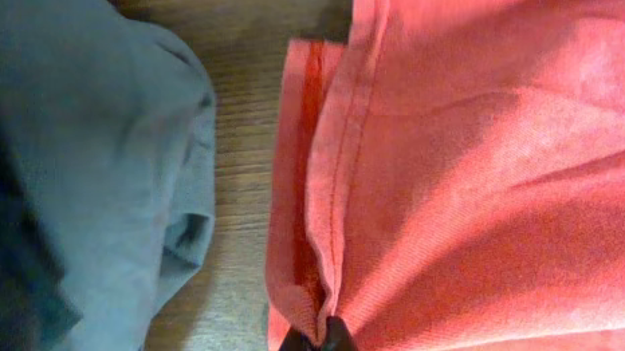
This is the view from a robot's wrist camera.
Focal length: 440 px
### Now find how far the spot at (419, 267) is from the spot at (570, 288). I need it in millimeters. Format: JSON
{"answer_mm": 62}

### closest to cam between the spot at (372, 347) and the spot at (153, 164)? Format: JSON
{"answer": "spot at (153, 164)"}

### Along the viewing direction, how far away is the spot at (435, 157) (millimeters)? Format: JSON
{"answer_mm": 169}

